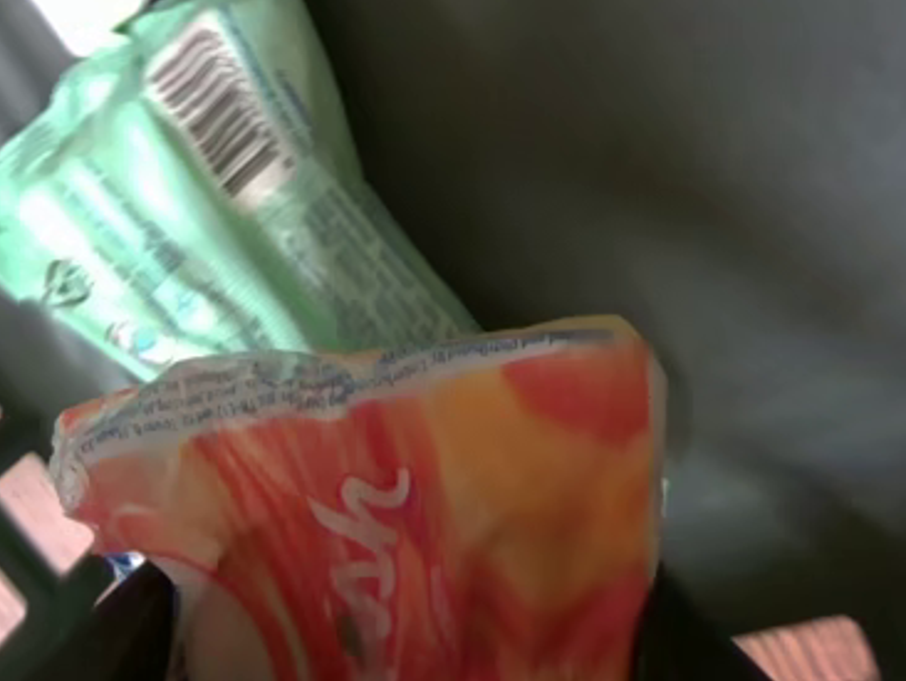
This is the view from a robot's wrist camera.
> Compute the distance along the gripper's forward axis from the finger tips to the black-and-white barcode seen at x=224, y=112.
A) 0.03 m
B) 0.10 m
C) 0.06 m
C)
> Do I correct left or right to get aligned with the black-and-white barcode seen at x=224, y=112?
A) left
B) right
A)
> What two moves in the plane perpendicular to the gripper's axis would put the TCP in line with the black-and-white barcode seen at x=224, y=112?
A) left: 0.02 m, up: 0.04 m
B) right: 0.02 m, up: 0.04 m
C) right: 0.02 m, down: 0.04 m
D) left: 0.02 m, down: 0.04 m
A)
